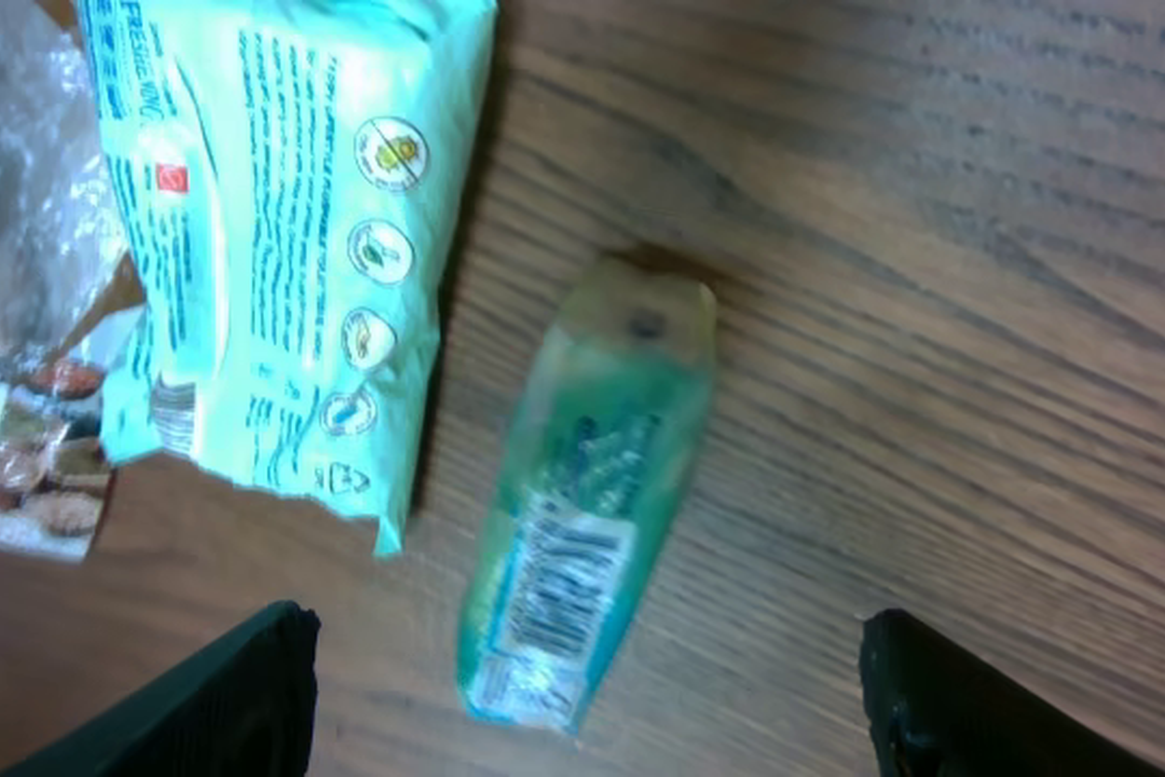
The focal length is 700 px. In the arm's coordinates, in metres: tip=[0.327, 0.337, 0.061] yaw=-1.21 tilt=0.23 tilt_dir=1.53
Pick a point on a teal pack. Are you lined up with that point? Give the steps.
Teal pack: at (605, 432)
Where the gripper would land: (628, 572)
Gap right in the image ≈ -0.004 m
Gap up in the image ≈ 0.024 m
Image right, in the arm's axes = (cos(yaw), sin(yaw)) = (cos(-1.21), sin(-1.21)) = (0.353, -0.936)
Image up, in the arm's axes = (-sin(yaw), cos(yaw)) = (0.936, 0.353)
Move = gap right · image right + gap up · image up = -0.004 · (0.353, -0.936) + 0.024 · (0.936, 0.353) = (0.021, 0.012) m
Goal = tip + move = (0.327, 0.337) + (0.021, 0.012) = (0.348, 0.349) m
Distance to move = √(0.021² + 0.012²) = 0.024 m
Lined up (within 0.02 m)? 0.024 ≥ 0.02, so no
